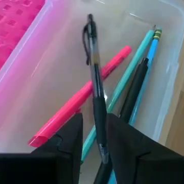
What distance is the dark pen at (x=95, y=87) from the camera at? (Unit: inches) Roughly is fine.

6

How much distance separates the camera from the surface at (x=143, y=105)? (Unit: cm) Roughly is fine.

17

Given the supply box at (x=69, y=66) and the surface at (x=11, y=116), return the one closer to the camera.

surface at (x=11, y=116)

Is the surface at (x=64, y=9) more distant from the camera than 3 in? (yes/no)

yes

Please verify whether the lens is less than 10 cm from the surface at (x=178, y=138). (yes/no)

no

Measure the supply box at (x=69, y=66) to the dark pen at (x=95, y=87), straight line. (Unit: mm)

41

